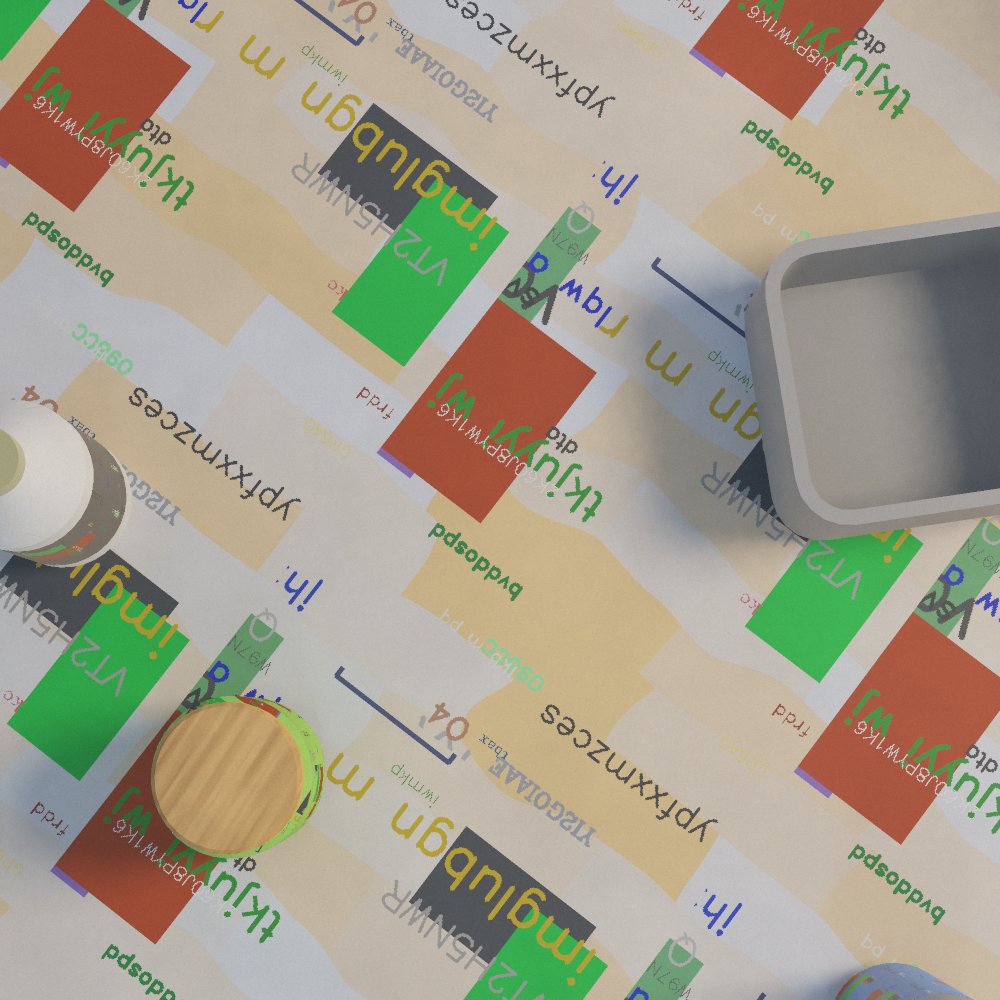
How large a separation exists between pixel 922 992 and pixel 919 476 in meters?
0.268

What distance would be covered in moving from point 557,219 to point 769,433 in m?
0.159

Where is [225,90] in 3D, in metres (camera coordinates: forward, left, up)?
(1.064, 0.144, 0.215)

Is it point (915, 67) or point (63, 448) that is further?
point (915, 67)

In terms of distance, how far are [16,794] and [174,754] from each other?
14.0cm

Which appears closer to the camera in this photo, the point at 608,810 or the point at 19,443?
the point at 19,443

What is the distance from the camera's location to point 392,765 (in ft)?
3.367

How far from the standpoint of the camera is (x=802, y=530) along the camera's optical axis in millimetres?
1020

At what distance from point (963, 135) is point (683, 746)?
35.1cm

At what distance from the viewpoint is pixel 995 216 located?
0.973 metres

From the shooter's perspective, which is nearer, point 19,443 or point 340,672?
point 19,443

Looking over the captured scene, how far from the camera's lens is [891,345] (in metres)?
1.047

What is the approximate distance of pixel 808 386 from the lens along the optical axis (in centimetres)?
104.4

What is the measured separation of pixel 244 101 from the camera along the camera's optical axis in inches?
41.85

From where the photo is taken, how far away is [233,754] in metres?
0.927

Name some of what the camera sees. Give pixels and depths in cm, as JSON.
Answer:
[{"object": "jar", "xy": [237, 775], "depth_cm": 92.6}]

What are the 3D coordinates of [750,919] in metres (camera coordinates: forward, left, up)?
(1.018, -0.126, -0.211)

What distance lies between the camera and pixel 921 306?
1.049 meters
